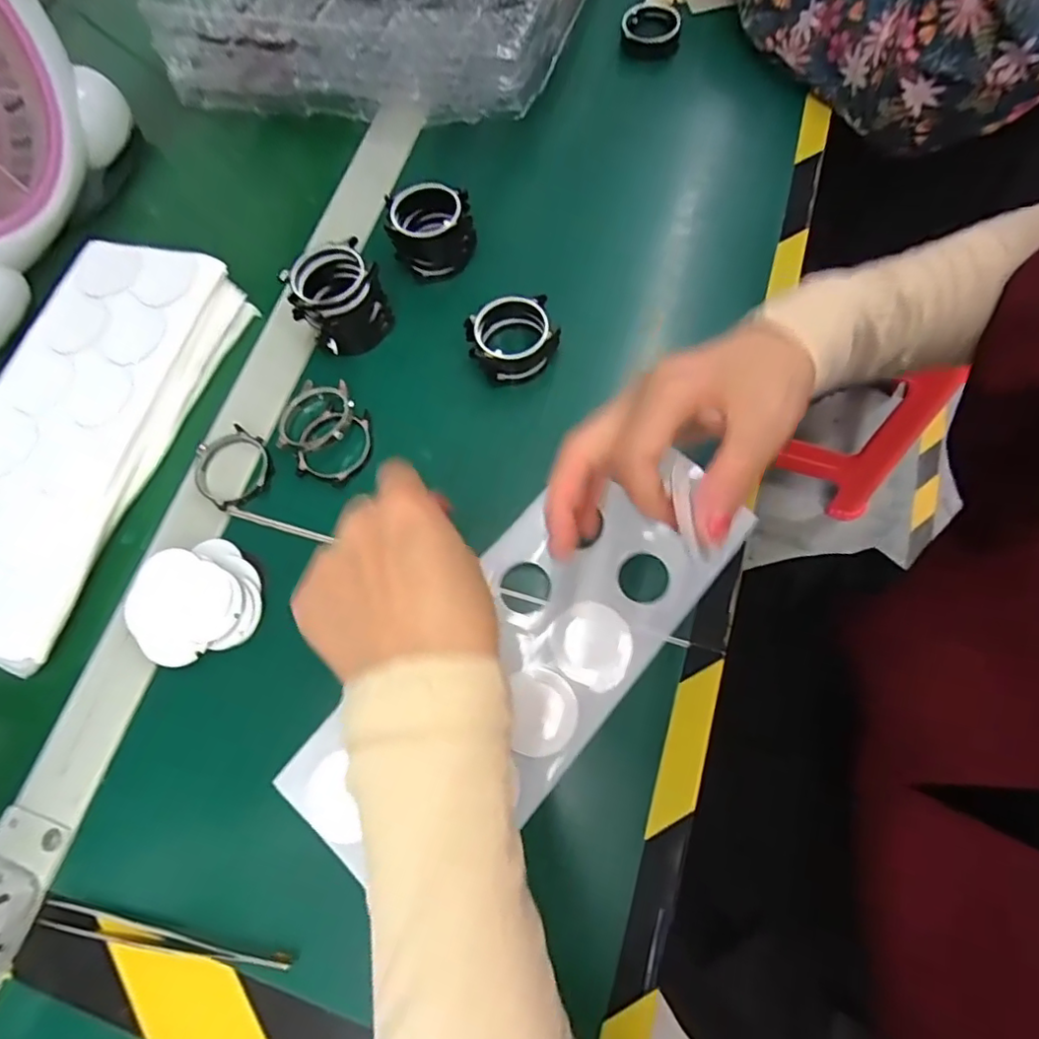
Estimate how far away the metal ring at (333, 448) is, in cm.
36.5
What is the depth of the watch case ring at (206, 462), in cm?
36.4
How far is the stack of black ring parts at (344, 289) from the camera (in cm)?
36.9
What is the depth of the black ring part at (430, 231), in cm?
39.0
